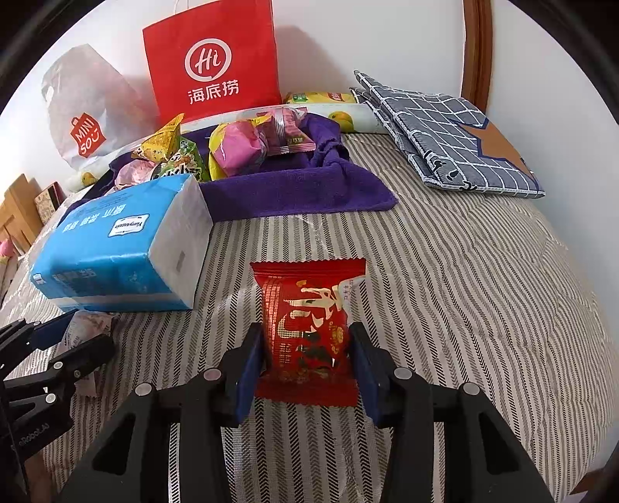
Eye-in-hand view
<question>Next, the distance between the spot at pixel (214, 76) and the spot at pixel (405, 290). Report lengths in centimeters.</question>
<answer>41.9 cm.</answer>
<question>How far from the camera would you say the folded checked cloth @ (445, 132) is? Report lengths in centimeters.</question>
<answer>27.3 cm.</answer>
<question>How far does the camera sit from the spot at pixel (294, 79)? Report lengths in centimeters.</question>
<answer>38.8 cm.</answer>
